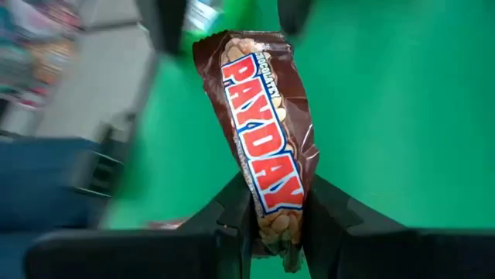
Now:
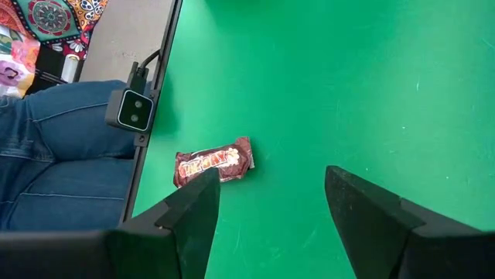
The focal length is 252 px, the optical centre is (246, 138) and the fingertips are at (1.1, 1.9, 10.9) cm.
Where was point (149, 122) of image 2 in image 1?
[113, 186]
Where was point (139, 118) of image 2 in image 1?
[102, 184]
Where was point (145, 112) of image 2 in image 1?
[110, 177]
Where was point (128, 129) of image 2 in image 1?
[89, 194]
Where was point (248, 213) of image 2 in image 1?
out of view
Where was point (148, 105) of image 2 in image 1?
[115, 168]
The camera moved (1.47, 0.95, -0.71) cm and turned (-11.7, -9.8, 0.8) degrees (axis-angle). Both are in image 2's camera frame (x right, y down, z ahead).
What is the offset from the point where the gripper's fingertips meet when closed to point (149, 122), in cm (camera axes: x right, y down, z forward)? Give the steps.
Match in image 1: (113, 186)
Lens distortion: small, but the shift is too small to rely on once the turn is undone
Depth by eye ≈ 32.6 cm
Right of the camera = (x - centre x) × depth / focal length = (149 - 246) × 32.6 / 252 = -12.5 cm
Down from the camera = (y - centre y) × depth / focal length = (122 - 138) × 32.6 / 252 = -2.1 cm
Offset = (right, down, depth) - fingertips = (-12.5, -2.1, 32.6) - (1.1, 1.9, 10.9) = (-13.6, -4.0, 21.7) cm
Is that point where the fingertips would close? no
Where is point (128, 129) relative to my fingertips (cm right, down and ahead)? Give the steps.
Match in image 1: (89, 194)
Lens distortion: too large to triangulate
Depth by eye ≈ 30.1 cm
Right of the camera ≈ -14.2 cm
Down from the camera ≈ -1.2 cm
Offset = (right, down, depth) - fingertips = (-14.2, -1.2, 30.1) - (1.1, 1.9, 10.9) = (-15.3, -3.1, 19.2) cm
Is that point where the fingertips would close? no
